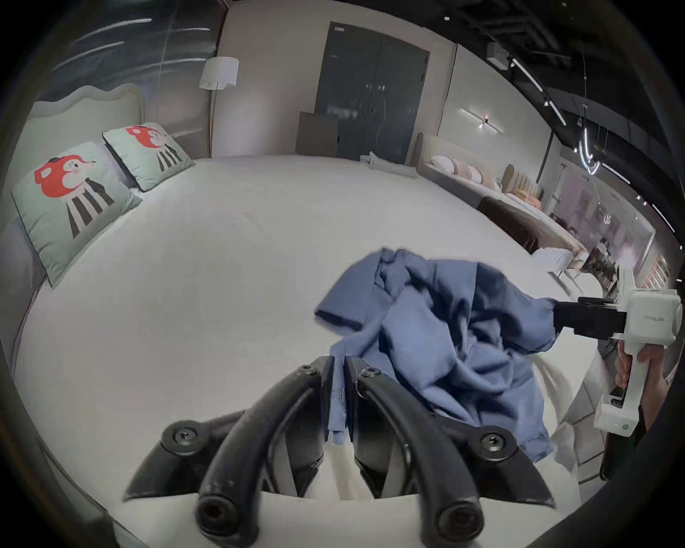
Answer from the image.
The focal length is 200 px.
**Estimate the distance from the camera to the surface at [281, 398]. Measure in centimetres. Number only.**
6.4

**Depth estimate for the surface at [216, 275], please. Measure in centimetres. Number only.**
25.4

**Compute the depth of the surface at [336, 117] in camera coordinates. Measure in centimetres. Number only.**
153.7

